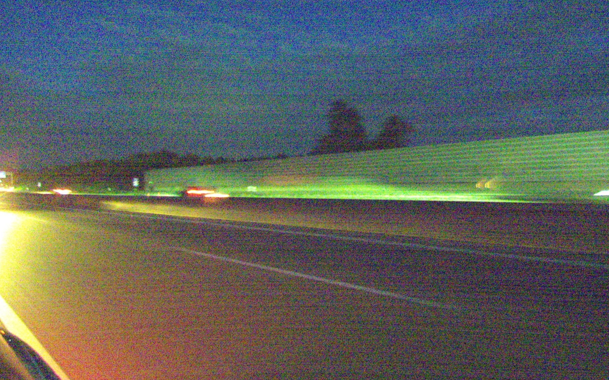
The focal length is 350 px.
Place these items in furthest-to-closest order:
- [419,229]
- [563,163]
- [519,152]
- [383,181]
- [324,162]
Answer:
[324,162] → [383,181] → [519,152] → [563,163] → [419,229]

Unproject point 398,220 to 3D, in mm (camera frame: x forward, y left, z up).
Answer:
(9944, -2653, -831)

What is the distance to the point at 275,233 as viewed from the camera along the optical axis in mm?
11133

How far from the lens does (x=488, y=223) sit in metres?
8.33

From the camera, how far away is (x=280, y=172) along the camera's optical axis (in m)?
41.2

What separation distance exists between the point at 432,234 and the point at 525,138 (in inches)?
786

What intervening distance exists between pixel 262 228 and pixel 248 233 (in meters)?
1.32

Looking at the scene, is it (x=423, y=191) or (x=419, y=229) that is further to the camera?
(x=423, y=191)

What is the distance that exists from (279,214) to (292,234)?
2.59m

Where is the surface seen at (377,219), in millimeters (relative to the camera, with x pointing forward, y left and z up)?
(10429, -2162, -843)

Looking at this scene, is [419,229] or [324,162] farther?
[324,162]

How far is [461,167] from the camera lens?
27270mm

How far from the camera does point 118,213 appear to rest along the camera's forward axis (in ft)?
74.0

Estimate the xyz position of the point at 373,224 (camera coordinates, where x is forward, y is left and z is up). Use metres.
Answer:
(10.47, -2.05, -0.99)

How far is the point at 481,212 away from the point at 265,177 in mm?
35965

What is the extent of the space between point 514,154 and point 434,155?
19.0ft

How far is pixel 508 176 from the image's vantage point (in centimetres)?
2509

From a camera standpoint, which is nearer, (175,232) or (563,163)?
(175,232)

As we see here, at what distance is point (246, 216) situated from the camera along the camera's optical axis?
14.5 metres

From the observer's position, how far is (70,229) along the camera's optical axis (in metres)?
13.6

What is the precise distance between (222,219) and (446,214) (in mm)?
9642

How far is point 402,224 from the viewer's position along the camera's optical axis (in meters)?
9.84

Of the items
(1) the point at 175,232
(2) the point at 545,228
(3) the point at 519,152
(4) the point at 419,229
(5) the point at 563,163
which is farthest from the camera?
(3) the point at 519,152
